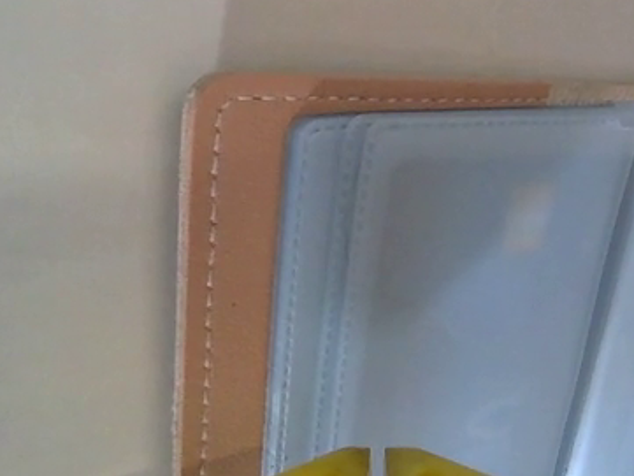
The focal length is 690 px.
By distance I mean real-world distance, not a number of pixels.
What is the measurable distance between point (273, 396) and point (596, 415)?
0.07 metres

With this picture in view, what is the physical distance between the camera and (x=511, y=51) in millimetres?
105

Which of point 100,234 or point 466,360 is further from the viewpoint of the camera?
point 466,360

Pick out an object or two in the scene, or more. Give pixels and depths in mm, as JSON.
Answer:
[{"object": "holder", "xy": [471, 281], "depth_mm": 105}]

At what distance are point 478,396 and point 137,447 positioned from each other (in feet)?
0.18

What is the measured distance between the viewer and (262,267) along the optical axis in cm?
9.1

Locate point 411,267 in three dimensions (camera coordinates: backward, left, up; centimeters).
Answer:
(-9.8, -1.4, -0.4)

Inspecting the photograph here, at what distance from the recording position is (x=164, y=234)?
89 millimetres

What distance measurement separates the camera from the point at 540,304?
11.5 centimetres

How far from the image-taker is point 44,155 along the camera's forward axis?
7.8 centimetres

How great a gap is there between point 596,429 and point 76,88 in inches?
4.64

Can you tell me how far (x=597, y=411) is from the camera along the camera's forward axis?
5.39 inches

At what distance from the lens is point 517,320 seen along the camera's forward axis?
0.11m

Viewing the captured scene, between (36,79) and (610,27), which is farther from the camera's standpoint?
(610,27)

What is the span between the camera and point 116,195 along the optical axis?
0.08 metres

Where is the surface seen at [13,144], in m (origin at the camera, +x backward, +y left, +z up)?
(-0.077, 0.033, 0.010)
